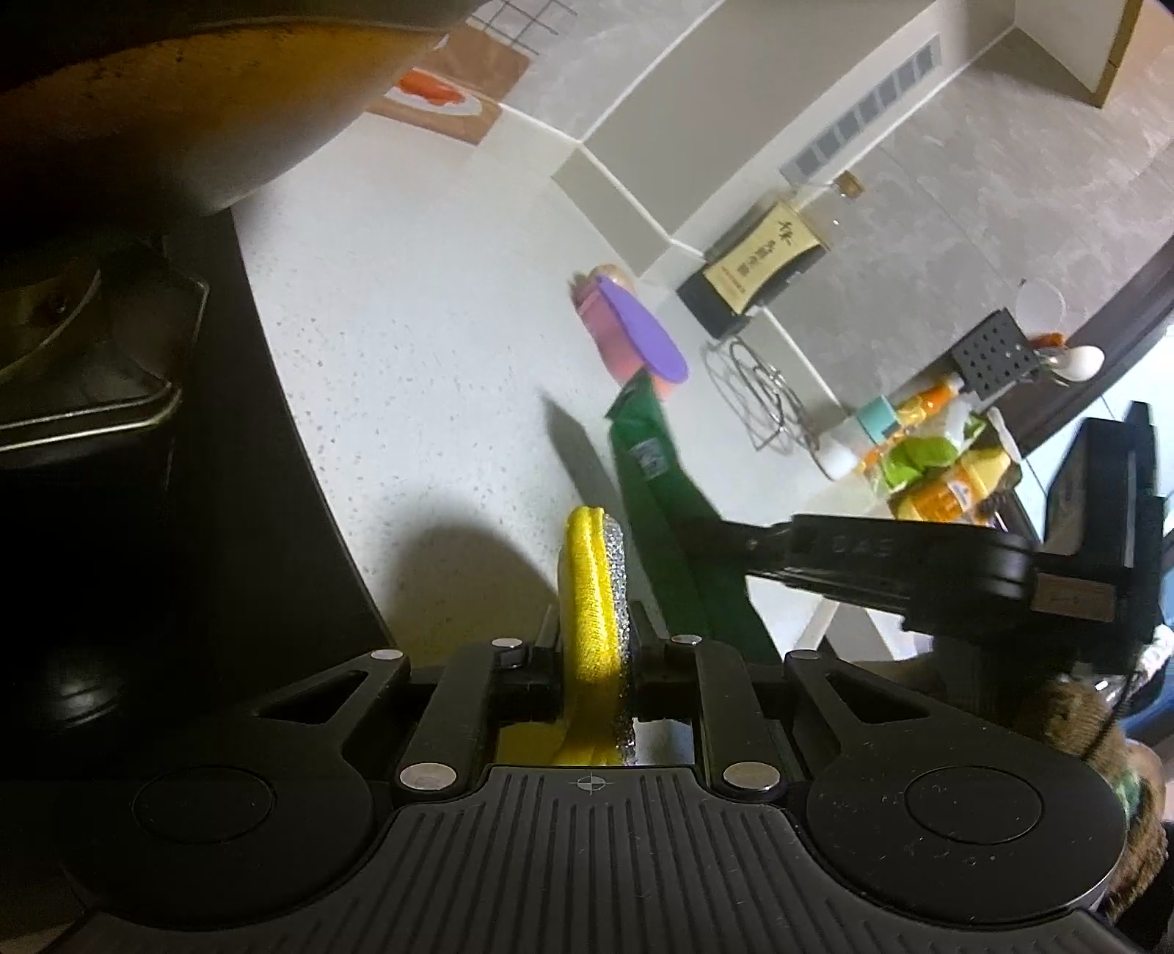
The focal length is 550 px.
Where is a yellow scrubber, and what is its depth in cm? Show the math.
Location: (591, 587)
Endpoints: (560, 635), (629, 638)
Size in the image = sqrt((629 - 560)**2 + (638 - 635)**2) = 69 px
Physical size ~ 1.4 cm
Depth = focal length * physical size / size in the image = 550 * 1.4 / 69 = 11.2 cm
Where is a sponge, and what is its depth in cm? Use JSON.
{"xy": [591, 624], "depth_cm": 10.5}
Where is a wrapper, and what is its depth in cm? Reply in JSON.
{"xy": [660, 506], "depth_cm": 25.5}
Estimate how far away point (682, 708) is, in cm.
10.2
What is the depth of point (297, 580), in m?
0.154
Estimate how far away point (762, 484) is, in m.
0.476
